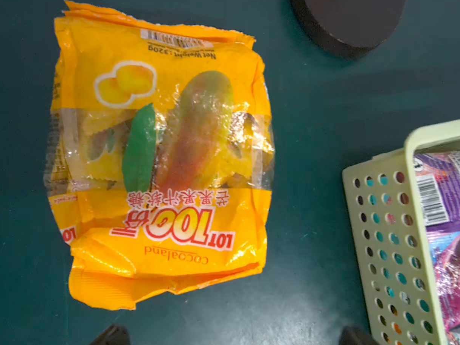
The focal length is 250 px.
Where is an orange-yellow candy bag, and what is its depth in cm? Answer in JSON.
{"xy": [159, 172], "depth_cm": 16.8}
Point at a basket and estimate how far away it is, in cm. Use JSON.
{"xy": [381, 189], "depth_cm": 20.1}
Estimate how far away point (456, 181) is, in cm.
19.9
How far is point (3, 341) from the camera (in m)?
0.178
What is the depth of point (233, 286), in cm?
21.9
